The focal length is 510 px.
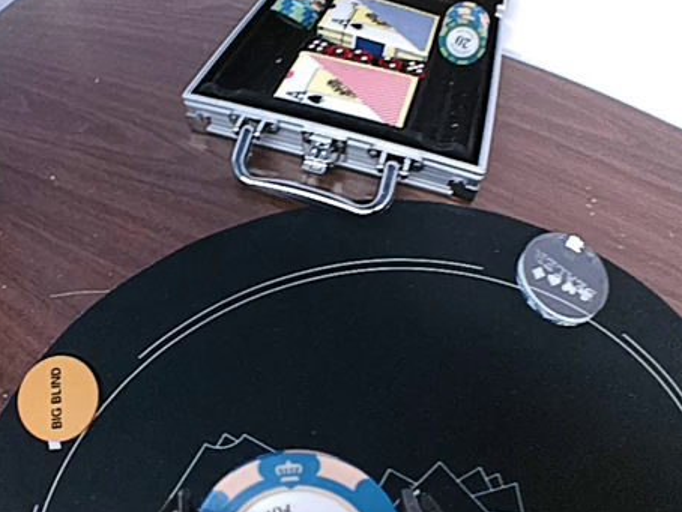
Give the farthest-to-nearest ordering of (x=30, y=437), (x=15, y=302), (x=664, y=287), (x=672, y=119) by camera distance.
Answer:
(x=672, y=119) > (x=664, y=287) > (x=15, y=302) > (x=30, y=437)

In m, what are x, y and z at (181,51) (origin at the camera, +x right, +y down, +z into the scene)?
(-0.136, -0.178, 0.403)

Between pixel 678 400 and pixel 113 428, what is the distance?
324mm

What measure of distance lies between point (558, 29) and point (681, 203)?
0.619ft

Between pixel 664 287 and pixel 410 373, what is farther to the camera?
pixel 664 287

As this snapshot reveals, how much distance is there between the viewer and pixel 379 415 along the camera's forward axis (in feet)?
0.814

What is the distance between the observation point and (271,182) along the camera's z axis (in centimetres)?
31.2

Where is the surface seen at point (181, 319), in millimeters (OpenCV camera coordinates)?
(-87, 35, 268)

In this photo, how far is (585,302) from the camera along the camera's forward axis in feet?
0.929

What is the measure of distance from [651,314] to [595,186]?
0.348ft

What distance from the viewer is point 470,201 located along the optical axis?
32.8 cm

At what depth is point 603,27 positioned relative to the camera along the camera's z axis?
38.5cm

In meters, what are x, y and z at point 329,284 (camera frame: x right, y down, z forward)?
(-0.006, 0.016, 0.287)

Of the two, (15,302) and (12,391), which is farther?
(15,302)

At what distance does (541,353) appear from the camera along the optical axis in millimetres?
271

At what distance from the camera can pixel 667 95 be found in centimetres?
40.0

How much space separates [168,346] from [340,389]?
3.69 inches

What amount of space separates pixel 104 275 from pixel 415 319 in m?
0.183

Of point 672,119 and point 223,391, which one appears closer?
point 223,391

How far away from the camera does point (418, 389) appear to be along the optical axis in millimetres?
257

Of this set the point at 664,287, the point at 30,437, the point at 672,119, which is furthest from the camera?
the point at 672,119

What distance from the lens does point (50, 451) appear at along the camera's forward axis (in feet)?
0.723

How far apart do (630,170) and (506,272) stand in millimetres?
164
